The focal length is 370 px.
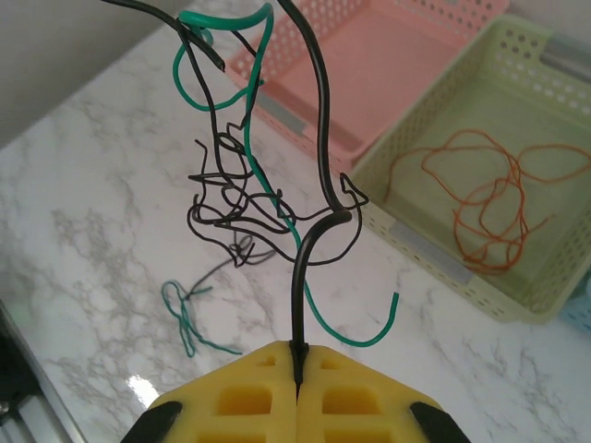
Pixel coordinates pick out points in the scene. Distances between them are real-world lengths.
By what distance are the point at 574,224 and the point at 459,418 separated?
9.21 inches

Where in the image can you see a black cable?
[323, 138]

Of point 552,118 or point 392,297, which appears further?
point 552,118

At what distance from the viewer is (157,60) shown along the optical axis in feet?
1.904

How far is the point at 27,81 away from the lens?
56.9 cm

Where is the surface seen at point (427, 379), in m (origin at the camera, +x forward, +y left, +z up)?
(0.354, -0.128, -0.152)

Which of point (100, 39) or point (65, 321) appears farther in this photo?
point (100, 39)

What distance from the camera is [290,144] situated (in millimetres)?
482

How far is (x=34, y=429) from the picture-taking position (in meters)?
0.385

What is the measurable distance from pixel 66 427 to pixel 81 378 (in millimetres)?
48

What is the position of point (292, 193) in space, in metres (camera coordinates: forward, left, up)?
(0.454, 0.004, 0.039)

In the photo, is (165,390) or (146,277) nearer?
(165,390)

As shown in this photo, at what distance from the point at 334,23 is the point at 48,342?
1.847 ft

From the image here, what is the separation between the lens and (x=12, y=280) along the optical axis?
45.8 cm

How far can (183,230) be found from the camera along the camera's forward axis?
1.488 ft

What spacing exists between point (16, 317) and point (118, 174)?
21.3cm

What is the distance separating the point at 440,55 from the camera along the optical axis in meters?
0.503

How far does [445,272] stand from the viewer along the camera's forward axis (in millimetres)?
320
